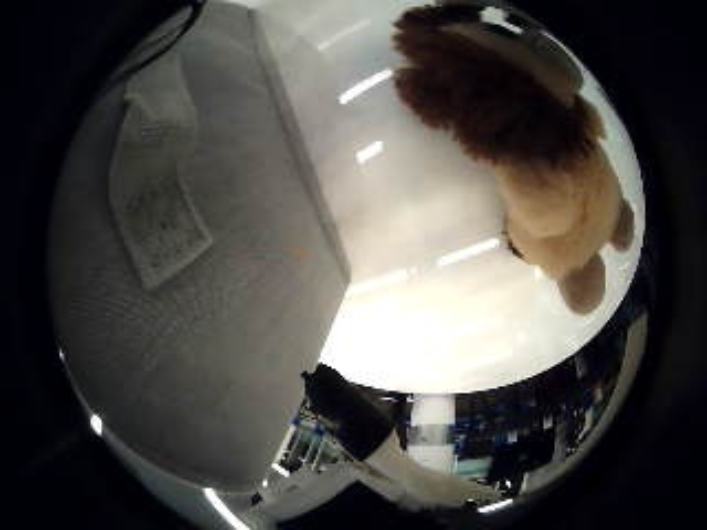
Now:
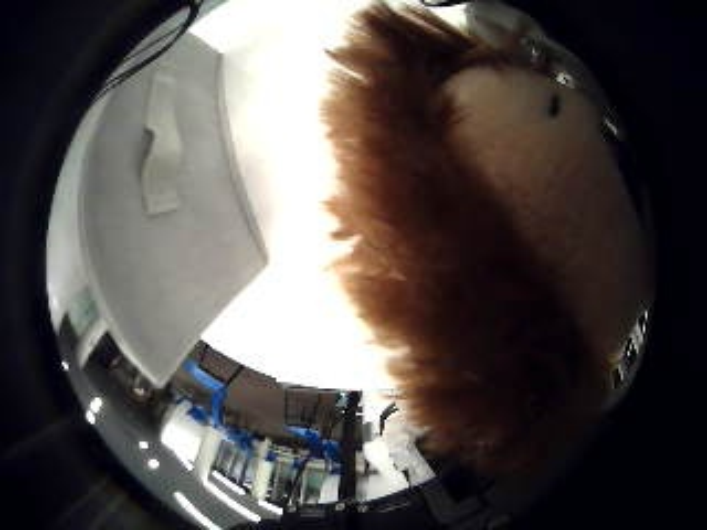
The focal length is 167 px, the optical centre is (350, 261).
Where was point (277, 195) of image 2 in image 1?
[375, 193]
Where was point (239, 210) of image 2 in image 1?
[315, 216]
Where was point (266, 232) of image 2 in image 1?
[351, 244]
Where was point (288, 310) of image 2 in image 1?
[365, 328]
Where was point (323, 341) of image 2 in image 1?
[397, 357]
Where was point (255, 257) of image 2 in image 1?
[337, 281]
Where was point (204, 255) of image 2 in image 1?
[277, 315]
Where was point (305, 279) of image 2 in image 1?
[398, 303]
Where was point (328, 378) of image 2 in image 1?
[386, 383]
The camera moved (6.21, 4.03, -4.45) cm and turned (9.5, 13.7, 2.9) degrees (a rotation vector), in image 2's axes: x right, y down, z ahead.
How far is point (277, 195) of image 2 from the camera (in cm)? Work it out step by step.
Match in image 1: (375, 193)
Lens distortion: too large to triangulate
Depth ~ 15.3 cm
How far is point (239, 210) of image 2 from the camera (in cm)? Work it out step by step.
Match in image 1: (315, 216)
Lens distortion: too large to triangulate
Depth ~ 14.4 cm
